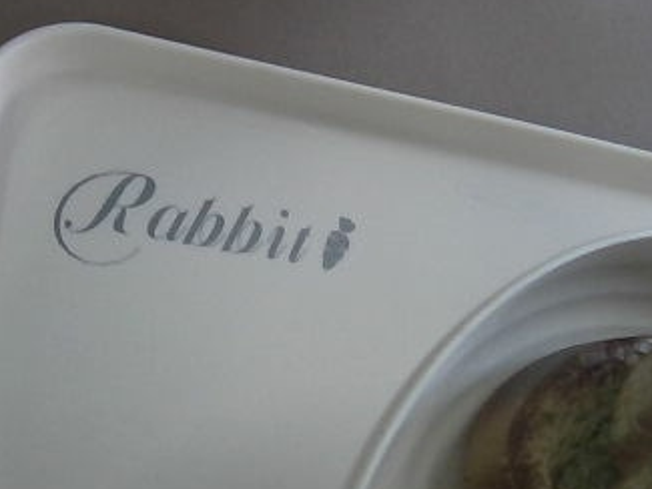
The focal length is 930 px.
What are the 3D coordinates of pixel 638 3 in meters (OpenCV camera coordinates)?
(0.110, -0.085, 0.346)

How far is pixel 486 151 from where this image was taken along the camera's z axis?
0.304m

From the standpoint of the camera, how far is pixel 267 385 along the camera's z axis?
0.260 m

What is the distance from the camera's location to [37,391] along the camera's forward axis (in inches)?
9.23

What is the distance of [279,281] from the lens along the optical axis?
26.8cm

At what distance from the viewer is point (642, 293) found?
0.694 ft

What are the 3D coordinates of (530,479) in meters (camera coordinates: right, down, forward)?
(0.037, 0.043, 0.174)

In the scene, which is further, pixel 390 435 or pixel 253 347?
pixel 253 347

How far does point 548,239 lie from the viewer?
0.307m

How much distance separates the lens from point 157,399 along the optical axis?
9.70 inches

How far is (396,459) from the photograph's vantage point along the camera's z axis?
185mm

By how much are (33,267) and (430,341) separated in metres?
0.118

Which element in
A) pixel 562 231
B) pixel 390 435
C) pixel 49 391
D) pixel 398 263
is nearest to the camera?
pixel 390 435

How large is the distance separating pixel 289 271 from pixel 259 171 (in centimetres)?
3.1

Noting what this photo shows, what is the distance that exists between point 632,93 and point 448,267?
0.100m

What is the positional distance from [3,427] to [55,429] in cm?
1.3

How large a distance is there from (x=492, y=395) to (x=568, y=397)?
19mm

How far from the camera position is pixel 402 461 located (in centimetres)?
18.6

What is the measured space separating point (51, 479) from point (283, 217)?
98 millimetres

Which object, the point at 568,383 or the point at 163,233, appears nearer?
the point at 568,383

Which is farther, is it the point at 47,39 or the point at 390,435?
the point at 47,39

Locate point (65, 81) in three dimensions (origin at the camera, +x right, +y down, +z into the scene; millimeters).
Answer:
(-72, -46, 254)

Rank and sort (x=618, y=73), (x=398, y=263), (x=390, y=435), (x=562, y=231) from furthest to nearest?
(x=618, y=73)
(x=562, y=231)
(x=398, y=263)
(x=390, y=435)
